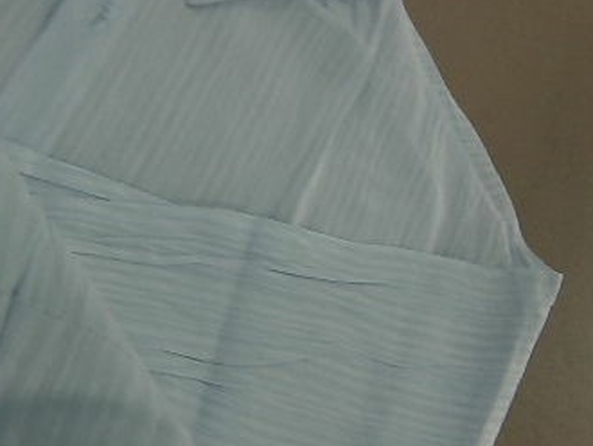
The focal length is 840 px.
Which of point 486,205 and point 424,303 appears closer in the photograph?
point 424,303

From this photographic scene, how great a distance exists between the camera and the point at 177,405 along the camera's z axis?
1.015 ft

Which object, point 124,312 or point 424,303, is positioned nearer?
point 124,312

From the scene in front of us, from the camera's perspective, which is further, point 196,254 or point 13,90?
point 196,254

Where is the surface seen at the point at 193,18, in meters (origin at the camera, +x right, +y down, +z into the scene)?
(-0.041, -0.080, 0.327)

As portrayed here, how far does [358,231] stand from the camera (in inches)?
14.72

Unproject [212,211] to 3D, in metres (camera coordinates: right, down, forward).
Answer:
(-0.033, -0.005, 0.325)

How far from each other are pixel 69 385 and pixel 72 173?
0.330 feet

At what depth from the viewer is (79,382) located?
21.2cm

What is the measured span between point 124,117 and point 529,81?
24.2 cm

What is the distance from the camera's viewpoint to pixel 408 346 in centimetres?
38.4

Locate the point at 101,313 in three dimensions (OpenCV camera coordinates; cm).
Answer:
(-5.4, 2.5, 22.8)

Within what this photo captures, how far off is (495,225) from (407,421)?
0.366 feet

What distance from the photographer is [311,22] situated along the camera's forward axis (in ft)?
1.186

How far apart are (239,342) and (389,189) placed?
10.6 cm

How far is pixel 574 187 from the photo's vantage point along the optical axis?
0.477 m

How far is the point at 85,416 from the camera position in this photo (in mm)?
207

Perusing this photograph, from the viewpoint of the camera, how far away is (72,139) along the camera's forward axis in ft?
0.956

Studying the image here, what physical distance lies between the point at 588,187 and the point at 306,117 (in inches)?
8.02

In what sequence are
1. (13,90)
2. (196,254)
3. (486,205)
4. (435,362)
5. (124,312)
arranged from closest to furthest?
(13,90), (124,312), (196,254), (435,362), (486,205)

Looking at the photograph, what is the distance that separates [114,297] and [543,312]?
0.737 ft

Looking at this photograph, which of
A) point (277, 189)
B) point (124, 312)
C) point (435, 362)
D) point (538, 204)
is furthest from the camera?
point (538, 204)

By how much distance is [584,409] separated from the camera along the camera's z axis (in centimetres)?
47.3
